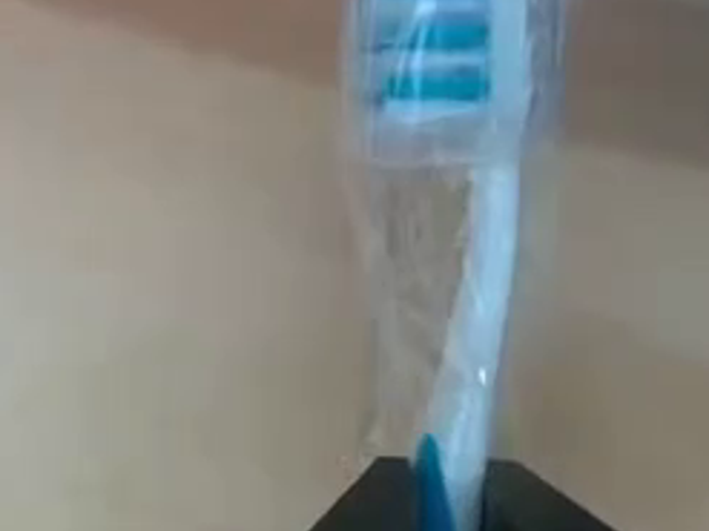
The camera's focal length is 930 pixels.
How much distance separates the camera from the spot at (546, 288), in centimeters?
Answer: 13.8 cm
What is the depth value of the spot at (360, 110), in centimeters?
Answer: 13.6 cm
Depth estimate for the spot at (698, 58), please. In centimeters, please.
Answer: 13.7 cm
The spot at (27, 497) to the spot at (360, 110), how far, in centimeters?
Answer: 7.8 cm
